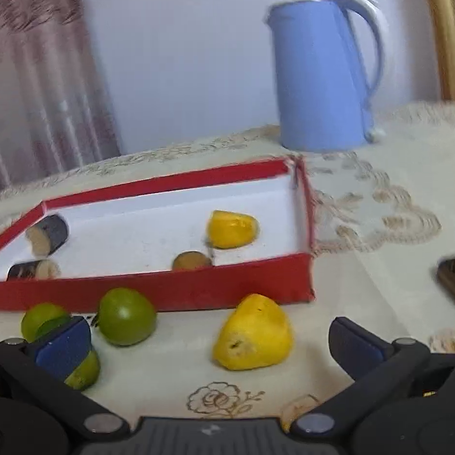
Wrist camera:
<question>Could a parallel gripper set to 6 cm close around the round green fruit at column 127, row 314? Write 1 for yes and 0 for no.</question>
<answer>1</answer>
<question>Out of the round green fruit at column 127, row 314 and the pale blue electric kettle at column 324, row 89, which is closer in?</question>
<answer>It's the round green fruit.</answer>
<question>What's the as-the-crow-flies distance from the round green fruit at column 127, row 314 to the pale blue electric kettle at column 324, row 89?</question>
<answer>Approximately 41.2 cm.</answer>
